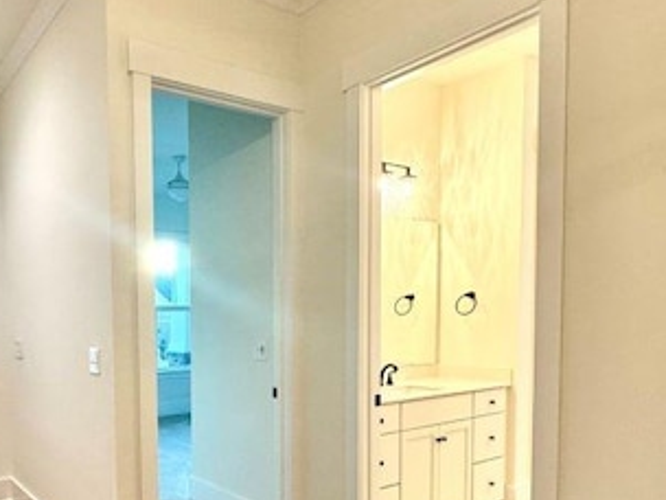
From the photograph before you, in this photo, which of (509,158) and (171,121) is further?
(171,121)

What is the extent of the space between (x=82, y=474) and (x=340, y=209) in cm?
184

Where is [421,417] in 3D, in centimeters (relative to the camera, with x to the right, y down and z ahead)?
(47, 97, 319)

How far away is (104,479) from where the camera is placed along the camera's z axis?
2237 mm

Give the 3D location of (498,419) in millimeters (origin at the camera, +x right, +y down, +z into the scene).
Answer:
(1024, 1131, 3755)

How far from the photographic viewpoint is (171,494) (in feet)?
12.2

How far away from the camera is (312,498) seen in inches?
110

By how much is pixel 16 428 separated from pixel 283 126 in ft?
8.81

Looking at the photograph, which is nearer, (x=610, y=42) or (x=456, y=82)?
(x=610, y=42)

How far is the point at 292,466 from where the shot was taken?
9.27ft

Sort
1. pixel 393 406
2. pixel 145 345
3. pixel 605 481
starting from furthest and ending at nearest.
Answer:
1. pixel 393 406
2. pixel 145 345
3. pixel 605 481

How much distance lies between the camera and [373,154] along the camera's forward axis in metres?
2.81

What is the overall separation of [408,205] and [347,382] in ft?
5.88

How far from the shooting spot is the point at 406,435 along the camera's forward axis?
3.09 m

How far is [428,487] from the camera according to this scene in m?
3.23

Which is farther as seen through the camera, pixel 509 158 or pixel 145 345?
pixel 509 158

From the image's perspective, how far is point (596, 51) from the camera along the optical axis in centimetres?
212

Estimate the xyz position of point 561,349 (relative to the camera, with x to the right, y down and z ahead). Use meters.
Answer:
(0.75, 0.37, 2.08)

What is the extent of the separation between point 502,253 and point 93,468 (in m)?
3.00

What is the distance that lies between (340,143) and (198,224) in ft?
4.15

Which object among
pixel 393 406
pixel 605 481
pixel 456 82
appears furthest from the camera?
pixel 456 82

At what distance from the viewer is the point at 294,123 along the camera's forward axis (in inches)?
119

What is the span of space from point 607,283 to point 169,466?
155 inches
